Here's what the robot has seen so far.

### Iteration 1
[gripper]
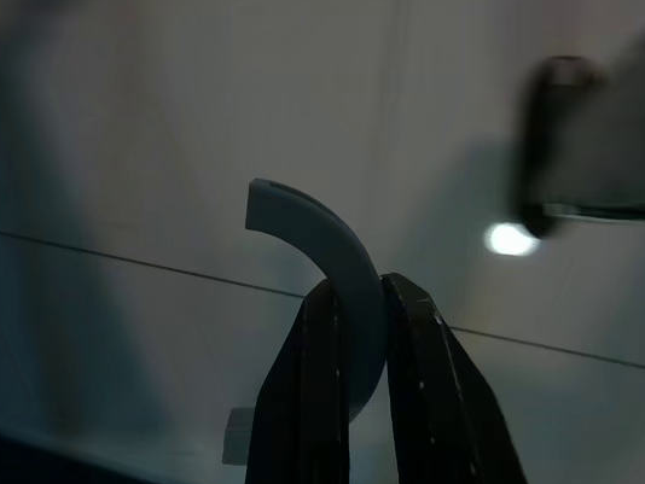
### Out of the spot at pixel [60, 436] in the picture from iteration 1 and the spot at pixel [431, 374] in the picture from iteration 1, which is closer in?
the spot at pixel [431, 374] in the picture from iteration 1

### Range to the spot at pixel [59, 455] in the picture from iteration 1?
36.0 inches


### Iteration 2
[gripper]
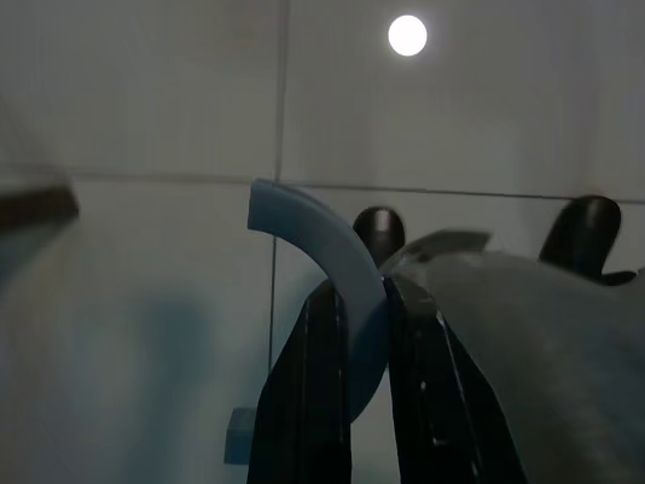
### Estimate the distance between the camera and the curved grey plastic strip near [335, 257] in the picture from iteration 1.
3.8 inches

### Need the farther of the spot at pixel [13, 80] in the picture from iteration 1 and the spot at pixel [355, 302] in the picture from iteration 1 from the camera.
the spot at pixel [13, 80] in the picture from iteration 1

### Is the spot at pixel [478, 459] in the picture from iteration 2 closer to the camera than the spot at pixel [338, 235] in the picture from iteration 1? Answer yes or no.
yes

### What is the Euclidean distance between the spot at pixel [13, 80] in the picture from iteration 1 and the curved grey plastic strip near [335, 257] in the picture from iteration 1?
38.6 inches

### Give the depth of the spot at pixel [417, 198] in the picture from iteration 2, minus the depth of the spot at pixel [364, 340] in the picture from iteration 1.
20.1 inches

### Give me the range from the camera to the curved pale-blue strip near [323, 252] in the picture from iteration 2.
4.0 inches

